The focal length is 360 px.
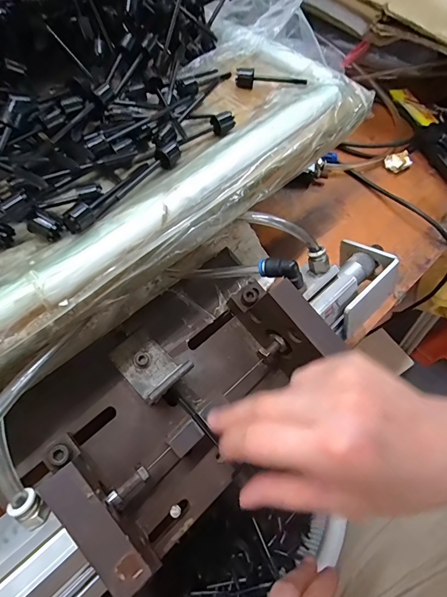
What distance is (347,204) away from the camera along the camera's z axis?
1.507 feet

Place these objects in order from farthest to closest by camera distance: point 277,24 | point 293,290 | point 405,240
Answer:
1. point 405,240
2. point 277,24
3. point 293,290

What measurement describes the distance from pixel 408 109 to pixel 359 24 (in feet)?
0.484

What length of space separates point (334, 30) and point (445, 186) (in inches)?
13.03

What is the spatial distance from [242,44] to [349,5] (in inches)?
11.77

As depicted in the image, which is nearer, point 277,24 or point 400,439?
point 400,439

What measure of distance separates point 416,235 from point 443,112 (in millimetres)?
271

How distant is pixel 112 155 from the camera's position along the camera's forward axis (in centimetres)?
25.9

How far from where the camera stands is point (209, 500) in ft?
0.862

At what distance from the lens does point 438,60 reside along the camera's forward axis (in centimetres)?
53.4

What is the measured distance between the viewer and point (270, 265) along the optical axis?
266mm

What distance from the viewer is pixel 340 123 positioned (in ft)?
1.050

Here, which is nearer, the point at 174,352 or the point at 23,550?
the point at 23,550

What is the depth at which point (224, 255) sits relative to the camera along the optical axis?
12.92 inches

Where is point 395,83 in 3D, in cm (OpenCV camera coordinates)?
(28.1, -35.2, 59.2)

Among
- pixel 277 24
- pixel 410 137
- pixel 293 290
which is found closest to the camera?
pixel 293 290

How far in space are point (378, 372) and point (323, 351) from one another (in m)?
0.055

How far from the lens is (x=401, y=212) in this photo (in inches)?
18.07

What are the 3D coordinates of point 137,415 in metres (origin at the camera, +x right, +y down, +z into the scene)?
(-0.065, 0.088, 0.272)

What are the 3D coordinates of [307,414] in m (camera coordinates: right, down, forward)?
(0.041, 0.056, 0.175)

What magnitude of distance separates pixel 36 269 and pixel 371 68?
63.6cm

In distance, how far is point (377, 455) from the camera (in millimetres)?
160

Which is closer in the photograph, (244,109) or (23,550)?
(23,550)
